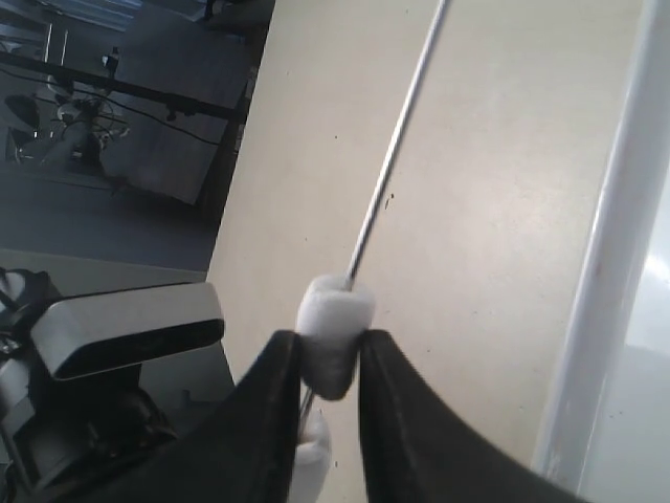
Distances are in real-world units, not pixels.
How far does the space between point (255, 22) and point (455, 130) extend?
1.648 meters

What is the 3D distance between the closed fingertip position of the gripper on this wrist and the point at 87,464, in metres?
0.119

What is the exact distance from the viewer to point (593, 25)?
0.239 metres

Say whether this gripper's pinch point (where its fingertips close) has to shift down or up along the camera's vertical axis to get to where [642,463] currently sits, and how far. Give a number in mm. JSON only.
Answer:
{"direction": "down", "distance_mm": 50}

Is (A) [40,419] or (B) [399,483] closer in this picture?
(B) [399,483]

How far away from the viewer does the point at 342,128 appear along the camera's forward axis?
491mm

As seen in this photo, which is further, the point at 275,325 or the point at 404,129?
the point at 275,325

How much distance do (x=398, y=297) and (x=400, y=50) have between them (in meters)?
0.198

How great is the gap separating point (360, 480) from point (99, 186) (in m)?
2.218

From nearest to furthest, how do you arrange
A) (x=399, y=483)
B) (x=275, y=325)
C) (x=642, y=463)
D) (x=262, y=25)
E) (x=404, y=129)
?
(x=399, y=483) → (x=642, y=463) → (x=404, y=129) → (x=275, y=325) → (x=262, y=25)

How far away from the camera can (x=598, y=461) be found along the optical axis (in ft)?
0.645

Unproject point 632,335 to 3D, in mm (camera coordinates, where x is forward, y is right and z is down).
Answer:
(193, 111, 39)

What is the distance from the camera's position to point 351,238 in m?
0.430

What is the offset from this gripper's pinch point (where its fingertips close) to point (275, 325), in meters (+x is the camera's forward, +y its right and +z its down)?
(0.441, -0.062, 0.072)

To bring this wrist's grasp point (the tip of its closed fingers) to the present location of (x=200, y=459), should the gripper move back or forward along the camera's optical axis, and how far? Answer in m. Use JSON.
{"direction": "back", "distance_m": 0.053}

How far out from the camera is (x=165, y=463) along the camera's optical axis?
0.218 ft

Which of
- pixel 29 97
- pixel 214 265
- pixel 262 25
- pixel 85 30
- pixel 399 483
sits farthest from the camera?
pixel 85 30

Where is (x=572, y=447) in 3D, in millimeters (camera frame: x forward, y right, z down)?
(205, 94, 86)

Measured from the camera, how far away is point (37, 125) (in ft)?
10.202

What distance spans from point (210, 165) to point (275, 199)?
4.384 feet

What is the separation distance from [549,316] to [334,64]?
39.1 centimetres

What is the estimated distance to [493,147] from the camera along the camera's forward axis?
0.286 meters

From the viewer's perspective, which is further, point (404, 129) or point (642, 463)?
point (404, 129)

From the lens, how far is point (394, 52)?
1.381 feet

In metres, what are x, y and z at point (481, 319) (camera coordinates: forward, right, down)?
(0.270, 0.077, 0.047)

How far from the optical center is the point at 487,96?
0.984 ft

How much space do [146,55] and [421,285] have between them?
193.3 cm
